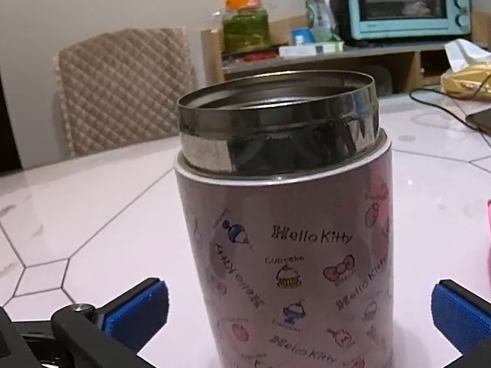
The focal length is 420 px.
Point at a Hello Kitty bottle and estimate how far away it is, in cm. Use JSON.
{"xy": [284, 160], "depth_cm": 12.4}
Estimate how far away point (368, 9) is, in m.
1.16
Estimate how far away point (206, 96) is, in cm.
14.8
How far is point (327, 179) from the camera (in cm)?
12.6
